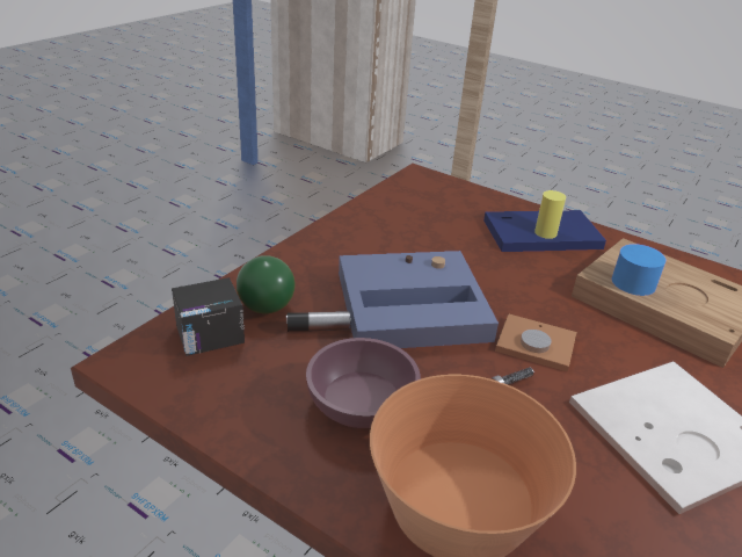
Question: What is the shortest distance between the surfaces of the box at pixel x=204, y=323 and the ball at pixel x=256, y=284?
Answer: 0.8 cm

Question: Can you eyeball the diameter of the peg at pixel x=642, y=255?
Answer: 5.2 cm

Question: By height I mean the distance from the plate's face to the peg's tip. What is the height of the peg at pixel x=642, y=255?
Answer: 4.0 cm

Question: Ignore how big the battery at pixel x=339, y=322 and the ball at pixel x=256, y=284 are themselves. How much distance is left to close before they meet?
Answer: 1.1 cm

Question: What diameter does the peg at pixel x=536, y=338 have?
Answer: 3.2 cm

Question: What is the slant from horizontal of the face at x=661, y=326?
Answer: 90°

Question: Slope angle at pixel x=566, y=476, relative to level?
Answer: 73°

